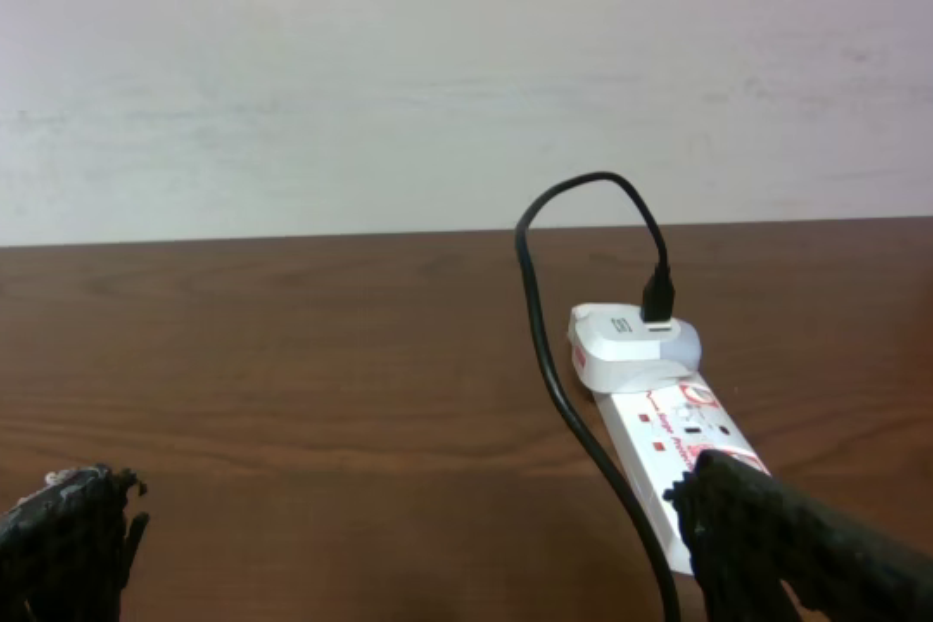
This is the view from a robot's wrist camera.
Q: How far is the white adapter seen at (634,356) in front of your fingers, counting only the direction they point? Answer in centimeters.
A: 22
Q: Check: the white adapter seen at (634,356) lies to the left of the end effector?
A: No
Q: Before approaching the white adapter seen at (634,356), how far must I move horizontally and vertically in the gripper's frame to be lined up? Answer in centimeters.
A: 14 to the right and 9 down
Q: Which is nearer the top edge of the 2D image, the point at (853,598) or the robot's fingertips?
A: The robot's fingertips
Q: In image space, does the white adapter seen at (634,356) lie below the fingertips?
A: No
